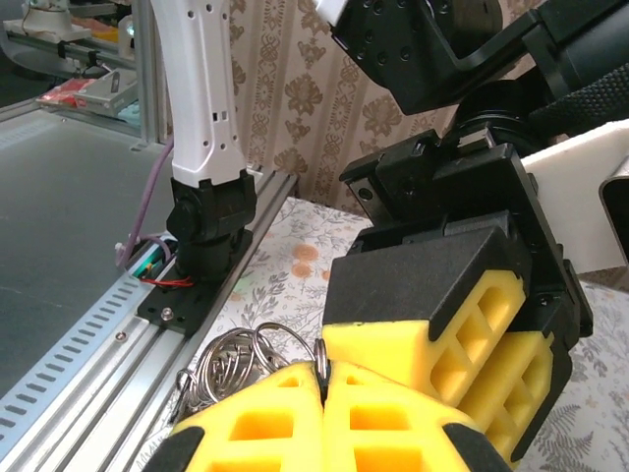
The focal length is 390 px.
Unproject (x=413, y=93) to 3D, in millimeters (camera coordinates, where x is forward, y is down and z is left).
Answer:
(185, -68, -46)

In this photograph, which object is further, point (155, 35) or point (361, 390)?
point (155, 35)

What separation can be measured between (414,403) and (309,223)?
0.568 meters

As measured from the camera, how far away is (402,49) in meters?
0.181

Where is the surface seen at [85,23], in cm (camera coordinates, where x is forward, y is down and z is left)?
(117.5, -65.8, 71.7)

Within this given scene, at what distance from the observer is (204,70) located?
1.126ft

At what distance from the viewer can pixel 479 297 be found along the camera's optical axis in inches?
4.03

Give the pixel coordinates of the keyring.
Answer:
[320,356]

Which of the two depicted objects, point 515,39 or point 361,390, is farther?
point 515,39

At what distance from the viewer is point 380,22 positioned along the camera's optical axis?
18.3cm

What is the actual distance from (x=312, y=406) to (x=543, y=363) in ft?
0.297

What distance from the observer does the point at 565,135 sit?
0.164 metres

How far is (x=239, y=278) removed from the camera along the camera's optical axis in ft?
1.656

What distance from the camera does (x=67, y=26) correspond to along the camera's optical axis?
3.475 ft

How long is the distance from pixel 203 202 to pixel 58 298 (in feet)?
0.680

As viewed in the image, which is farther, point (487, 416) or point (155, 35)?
point (155, 35)

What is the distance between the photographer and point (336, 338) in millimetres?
109

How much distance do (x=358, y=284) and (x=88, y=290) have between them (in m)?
0.425
